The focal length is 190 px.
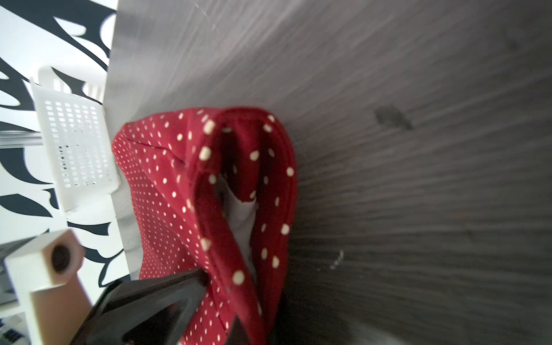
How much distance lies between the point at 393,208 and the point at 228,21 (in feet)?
0.411

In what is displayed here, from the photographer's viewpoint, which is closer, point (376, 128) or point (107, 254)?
point (376, 128)

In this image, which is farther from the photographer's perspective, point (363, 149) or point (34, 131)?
point (34, 131)

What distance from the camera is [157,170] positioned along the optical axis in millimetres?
182

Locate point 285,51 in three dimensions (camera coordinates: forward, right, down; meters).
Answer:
(0.090, 0.010, -0.053)

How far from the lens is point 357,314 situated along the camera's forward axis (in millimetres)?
85

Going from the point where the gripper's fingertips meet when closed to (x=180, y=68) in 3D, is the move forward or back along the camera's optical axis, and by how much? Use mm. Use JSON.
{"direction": "forward", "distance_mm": 70}

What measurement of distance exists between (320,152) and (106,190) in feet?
1.691

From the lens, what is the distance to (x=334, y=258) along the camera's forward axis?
0.089 meters

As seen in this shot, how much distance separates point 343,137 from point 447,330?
2.72 inches

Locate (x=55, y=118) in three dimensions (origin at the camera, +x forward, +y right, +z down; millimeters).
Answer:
(376, -407, -102)

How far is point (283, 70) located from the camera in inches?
3.63

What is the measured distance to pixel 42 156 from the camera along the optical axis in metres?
0.609

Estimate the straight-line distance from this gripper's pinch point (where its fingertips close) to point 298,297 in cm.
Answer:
2.9

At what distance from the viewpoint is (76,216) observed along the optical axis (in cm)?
63.3

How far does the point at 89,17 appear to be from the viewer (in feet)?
1.016

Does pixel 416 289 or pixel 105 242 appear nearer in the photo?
pixel 416 289

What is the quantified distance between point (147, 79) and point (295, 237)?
0.784 feet

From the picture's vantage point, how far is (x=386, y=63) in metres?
0.063

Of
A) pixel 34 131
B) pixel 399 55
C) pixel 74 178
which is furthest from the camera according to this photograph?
pixel 34 131

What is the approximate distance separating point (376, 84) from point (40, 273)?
21.3 centimetres

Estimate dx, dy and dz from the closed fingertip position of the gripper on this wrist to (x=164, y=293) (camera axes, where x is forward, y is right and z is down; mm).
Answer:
(63, -81, 41)

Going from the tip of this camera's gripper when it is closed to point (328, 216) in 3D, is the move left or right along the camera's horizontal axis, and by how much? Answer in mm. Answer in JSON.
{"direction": "right", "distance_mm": 30}

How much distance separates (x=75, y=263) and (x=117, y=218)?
1.850 ft

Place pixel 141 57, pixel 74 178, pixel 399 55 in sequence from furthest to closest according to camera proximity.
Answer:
pixel 74 178, pixel 141 57, pixel 399 55

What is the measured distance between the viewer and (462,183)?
5.5 cm

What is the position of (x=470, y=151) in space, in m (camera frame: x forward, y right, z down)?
(0.053, 0.057, -0.006)
